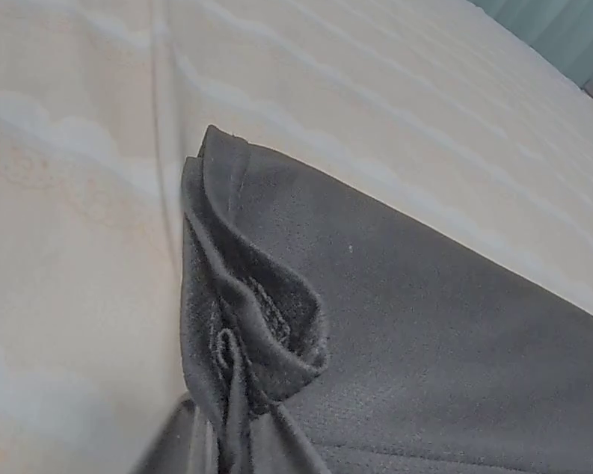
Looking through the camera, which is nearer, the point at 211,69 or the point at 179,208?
the point at 179,208

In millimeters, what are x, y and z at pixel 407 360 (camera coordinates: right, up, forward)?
(37, -41, 127)

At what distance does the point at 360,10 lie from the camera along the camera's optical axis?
0.350 meters

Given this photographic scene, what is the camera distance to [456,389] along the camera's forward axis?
13.0cm

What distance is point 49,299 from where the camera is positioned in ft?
0.284

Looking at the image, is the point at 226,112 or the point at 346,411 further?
the point at 226,112

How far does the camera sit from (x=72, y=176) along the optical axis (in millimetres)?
108

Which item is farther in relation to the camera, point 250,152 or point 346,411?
point 250,152

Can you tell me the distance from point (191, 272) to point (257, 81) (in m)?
0.120

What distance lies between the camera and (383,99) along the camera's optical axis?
0.804 ft

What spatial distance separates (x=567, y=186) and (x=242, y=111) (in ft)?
1.122

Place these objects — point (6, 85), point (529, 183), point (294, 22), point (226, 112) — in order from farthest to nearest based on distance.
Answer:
1. point (529, 183)
2. point (294, 22)
3. point (226, 112)
4. point (6, 85)

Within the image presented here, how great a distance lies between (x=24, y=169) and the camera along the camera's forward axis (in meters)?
0.100

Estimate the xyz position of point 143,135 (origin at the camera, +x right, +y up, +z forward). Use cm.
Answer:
(-5.5, 3.6, 12.9)

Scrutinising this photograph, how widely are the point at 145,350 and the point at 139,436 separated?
0.022m

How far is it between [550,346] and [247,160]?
0.166 meters

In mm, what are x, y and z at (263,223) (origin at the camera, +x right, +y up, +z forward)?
(-11, 4, 128)

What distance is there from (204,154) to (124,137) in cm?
3.0

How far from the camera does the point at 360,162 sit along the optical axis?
18.9 centimetres

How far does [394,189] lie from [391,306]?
73mm

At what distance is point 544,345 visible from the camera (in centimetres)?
16.9

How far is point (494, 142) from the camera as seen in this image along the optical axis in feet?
0.995

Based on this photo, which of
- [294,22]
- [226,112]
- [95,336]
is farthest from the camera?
[294,22]
